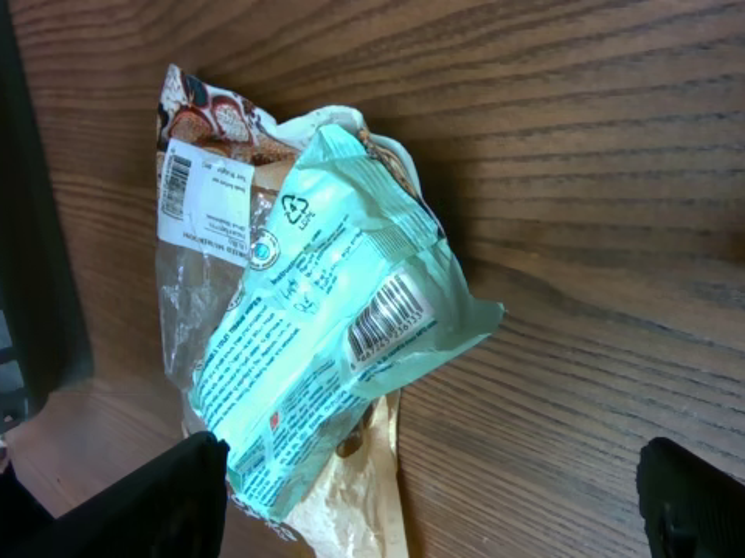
Give me the in-plane correction for aiming the gripper at the mint-green packet at (354, 310). Roughly is fine. 27 mm left, 1 mm up
distance from fingertips to the white label at (204, 203)? Roughly is fine. 140 mm
Along the gripper's pointing direction, how far is the fingertip plane from the barcode at (393, 312)? Roughly is fine. 49 mm
In the gripper frame, how far must I translate up or down so I'm aligned with the barcode at (393, 312)? Roughly is fine. 5 mm up
Based on this wrist cam shot, is the barcode at (393, 312) left of where the TCP is now? (yes/no) Yes
What's the along-axis gap between the gripper tips and the mint-green packet at (354, 310)? Roughly is fine. 58 mm
